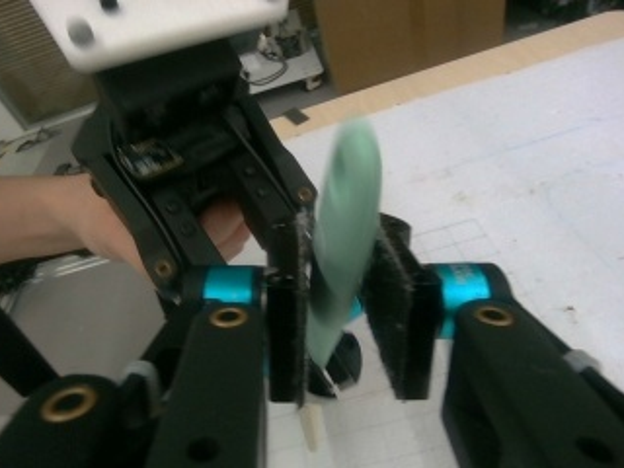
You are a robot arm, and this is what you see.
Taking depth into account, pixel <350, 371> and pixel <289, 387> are 5.7 cm apart.
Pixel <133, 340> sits 118.7 cm from the camera.
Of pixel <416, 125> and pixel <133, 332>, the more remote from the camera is pixel <133, 332>.
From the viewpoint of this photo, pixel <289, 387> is 8.2 cm away.
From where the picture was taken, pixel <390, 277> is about 8.3 cm away.
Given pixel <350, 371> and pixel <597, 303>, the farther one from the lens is pixel <597, 303>.
